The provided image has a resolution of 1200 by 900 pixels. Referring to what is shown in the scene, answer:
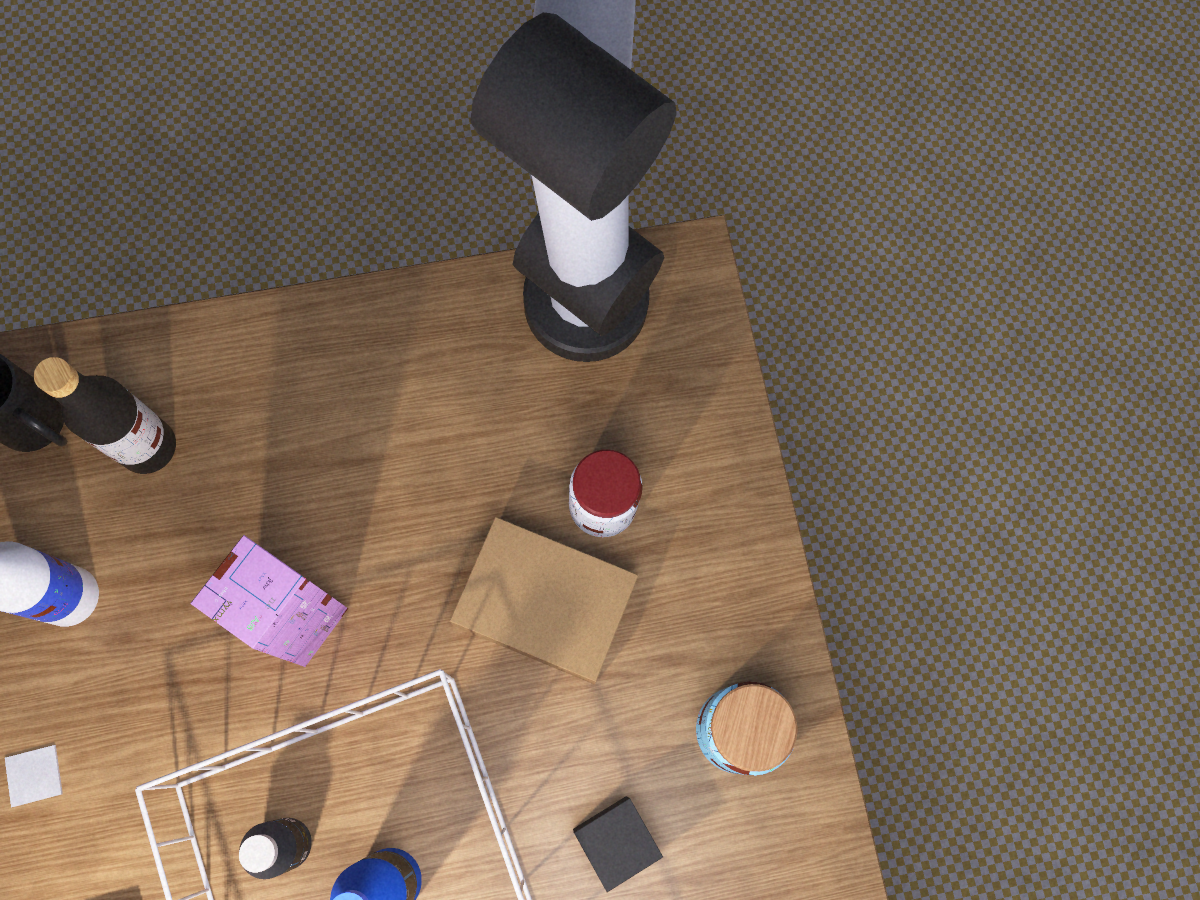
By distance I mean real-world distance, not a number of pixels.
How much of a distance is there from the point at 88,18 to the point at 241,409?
1.40m

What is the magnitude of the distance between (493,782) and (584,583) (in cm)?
21.0

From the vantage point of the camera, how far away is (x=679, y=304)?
1.25 meters

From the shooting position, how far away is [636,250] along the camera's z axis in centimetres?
109.7

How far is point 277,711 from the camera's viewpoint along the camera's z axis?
113.2cm

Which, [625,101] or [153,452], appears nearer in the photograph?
[625,101]

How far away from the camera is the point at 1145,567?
79.19 inches

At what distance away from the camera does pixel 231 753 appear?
3.316 feet

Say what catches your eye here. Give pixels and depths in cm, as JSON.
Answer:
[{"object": "bottle", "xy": [274, 847], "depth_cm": 99.7}, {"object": "mug", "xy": [27, 411], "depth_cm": 112.0}]

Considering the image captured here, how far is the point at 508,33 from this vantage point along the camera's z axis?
7.316 feet

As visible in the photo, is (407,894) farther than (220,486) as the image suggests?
No

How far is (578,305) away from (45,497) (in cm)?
57.4

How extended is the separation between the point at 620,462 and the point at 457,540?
199 millimetres

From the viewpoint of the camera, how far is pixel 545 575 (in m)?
1.13

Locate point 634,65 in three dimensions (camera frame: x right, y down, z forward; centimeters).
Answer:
(6.6, -73.3, 222.3)

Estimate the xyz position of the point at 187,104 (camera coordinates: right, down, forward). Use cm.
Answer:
(-76.7, -64.2, 216.7)

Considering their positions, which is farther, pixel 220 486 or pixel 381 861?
pixel 220 486

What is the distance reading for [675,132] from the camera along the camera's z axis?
219.0 cm
